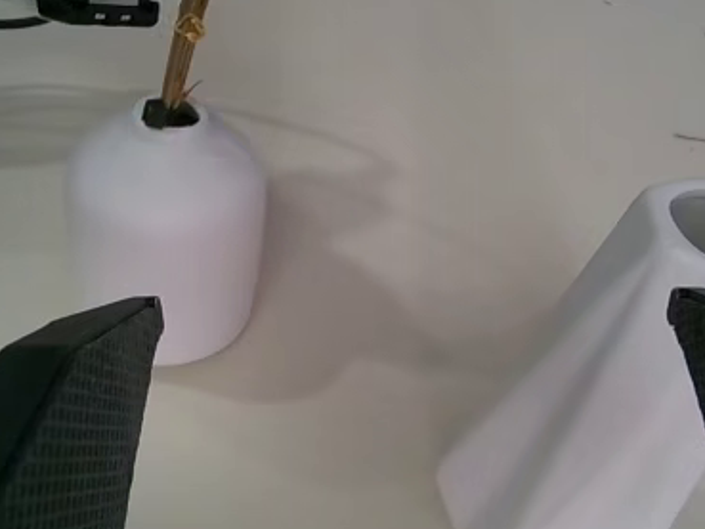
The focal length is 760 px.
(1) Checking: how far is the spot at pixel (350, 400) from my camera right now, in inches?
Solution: 12.6 in
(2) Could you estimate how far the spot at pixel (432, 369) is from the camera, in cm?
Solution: 33.3 cm
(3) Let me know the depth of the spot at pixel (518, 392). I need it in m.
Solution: 0.238 m
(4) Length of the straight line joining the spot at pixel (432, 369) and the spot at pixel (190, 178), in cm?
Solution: 13.7 cm
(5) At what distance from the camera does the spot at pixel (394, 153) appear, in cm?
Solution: 44.1 cm
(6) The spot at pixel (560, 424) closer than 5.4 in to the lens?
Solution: nope
